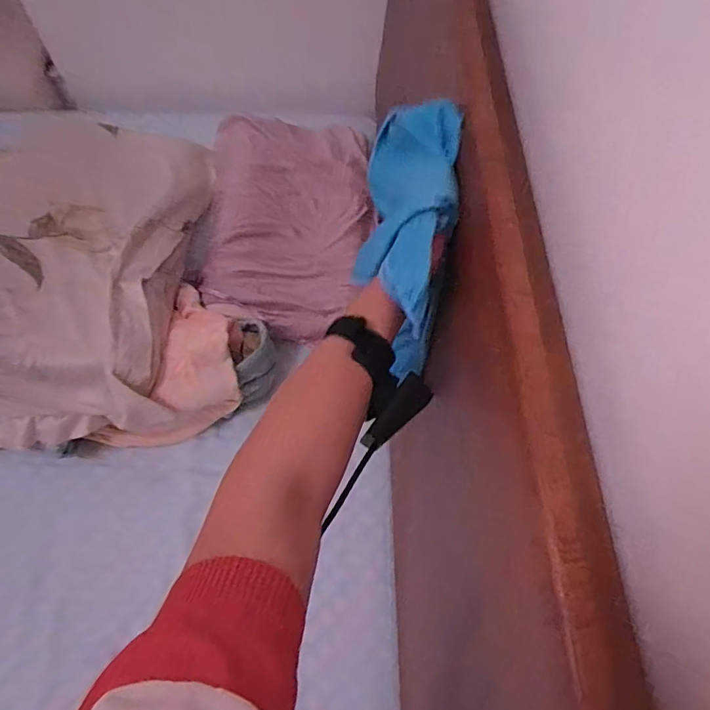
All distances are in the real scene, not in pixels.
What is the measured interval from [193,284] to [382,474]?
54.3cm

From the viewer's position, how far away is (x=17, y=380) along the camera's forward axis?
2.501 feet

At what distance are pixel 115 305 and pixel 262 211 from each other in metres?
0.40

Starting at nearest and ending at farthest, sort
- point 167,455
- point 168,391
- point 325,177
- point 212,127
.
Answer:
point 168,391, point 167,455, point 325,177, point 212,127

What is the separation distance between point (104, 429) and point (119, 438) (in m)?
0.03

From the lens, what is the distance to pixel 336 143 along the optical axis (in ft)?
3.67

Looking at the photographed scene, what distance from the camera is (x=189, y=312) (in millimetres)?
949

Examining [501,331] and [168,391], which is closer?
[501,331]

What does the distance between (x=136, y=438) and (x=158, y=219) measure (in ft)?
1.76

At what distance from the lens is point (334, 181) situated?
3.638 ft

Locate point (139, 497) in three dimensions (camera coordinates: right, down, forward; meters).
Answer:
(-0.408, 0.269, 0.952)

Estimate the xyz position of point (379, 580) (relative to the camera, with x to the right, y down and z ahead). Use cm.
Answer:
(3.7, 34.3, 76.4)

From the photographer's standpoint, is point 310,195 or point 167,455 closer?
point 167,455

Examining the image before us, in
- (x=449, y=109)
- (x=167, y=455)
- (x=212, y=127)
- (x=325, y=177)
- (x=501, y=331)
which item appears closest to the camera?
(x=449, y=109)

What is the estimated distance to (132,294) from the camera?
2.822 feet

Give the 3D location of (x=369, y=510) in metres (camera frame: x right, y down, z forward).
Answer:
(0.023, 0.248, 0.799)

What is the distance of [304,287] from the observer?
96.3cm

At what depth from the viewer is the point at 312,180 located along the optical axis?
3.633 feet

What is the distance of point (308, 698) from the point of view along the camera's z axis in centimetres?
70.0

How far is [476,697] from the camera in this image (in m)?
0.68

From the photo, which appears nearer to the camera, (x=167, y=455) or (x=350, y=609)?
(x=350, y=609)

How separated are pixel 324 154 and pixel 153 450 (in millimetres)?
710

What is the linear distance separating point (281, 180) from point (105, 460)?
0.67m
